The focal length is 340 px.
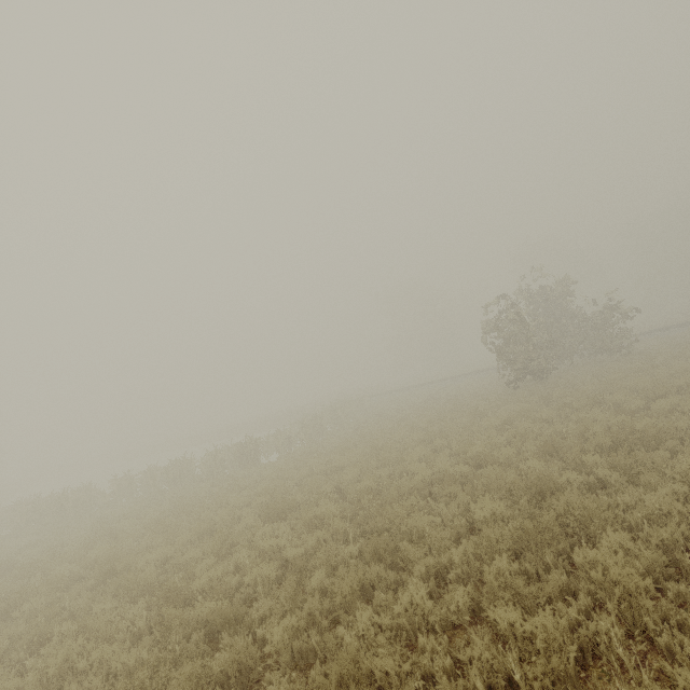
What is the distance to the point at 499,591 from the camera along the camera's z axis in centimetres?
490

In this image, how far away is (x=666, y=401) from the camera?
35.6 ft

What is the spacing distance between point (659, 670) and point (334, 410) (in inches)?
935

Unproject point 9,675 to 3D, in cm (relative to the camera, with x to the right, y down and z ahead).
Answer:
(-591, 581, 607)

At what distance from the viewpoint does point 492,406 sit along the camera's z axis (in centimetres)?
1738

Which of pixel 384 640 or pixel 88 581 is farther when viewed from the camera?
pixel 88 581

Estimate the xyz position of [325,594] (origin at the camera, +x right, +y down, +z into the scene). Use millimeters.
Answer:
(-358, 4479, 6191)

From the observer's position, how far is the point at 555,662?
3.41 metres

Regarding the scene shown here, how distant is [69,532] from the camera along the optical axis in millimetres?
15312

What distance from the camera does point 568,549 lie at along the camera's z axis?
5.44m

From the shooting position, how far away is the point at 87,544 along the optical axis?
38.7 ft

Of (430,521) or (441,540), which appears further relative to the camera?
(430,521)

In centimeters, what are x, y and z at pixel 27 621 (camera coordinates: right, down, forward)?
(-689, 600, 749)

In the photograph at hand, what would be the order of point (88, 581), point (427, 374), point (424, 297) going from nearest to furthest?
point (88, 581)
point (427, 374)
point (424, 297)

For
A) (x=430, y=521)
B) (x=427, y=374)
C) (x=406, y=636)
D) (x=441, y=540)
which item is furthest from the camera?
(x=427, y=374)

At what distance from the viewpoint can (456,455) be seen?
1184 centimetres

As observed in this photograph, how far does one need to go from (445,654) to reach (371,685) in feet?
3.15

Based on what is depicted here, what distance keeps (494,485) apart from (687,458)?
3.54 metres

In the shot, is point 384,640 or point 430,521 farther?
point 430,521
